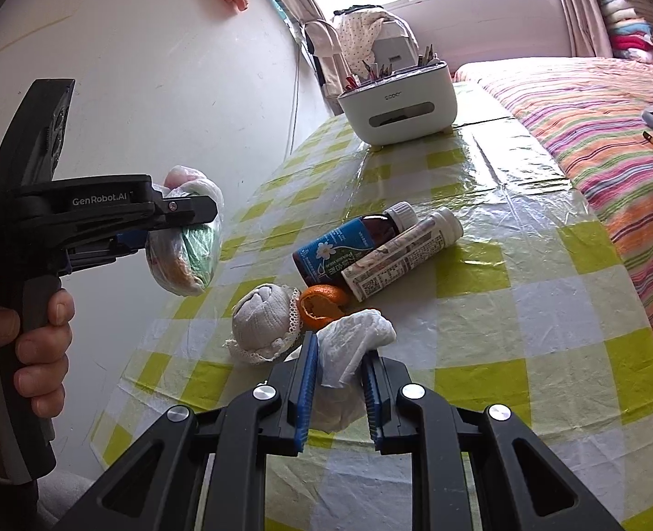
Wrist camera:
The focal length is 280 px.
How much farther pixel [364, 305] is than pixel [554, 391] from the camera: 5 inches.
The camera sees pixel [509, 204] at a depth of 9 inches.
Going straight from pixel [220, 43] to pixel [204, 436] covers 48 inches.
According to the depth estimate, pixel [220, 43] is 31 inches from the camera.
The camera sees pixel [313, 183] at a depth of 19 inches.
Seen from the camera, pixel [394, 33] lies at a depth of 57 inches.
